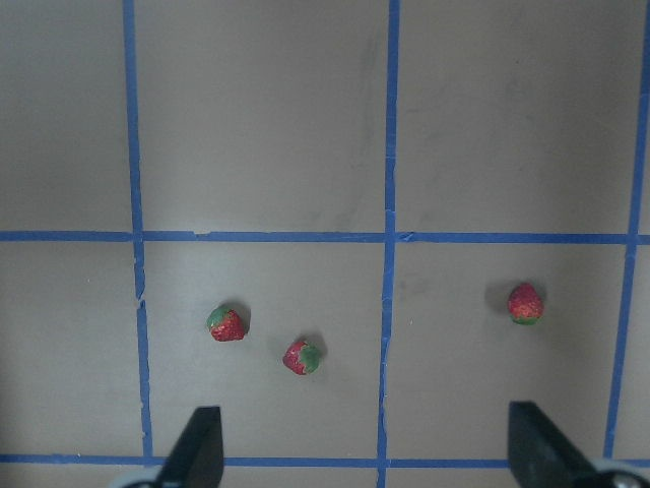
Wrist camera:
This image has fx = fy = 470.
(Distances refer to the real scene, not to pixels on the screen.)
A straight line from the point at column 608, row 400 to the point at column 244, row 235 would be 40.8 cm long.
The distance between the camera and the point at column 61, row 129 comes out to 44.0 cm.
The direct distance between the point at column 567, row 140 and the point at column 147, row 290 works out to 42.8 cm.
The point at column 503, row 289 has a depth from the camera of 46.7 cm.
From the lens, the point at column 244, row 235 is about 45.7 cm away.
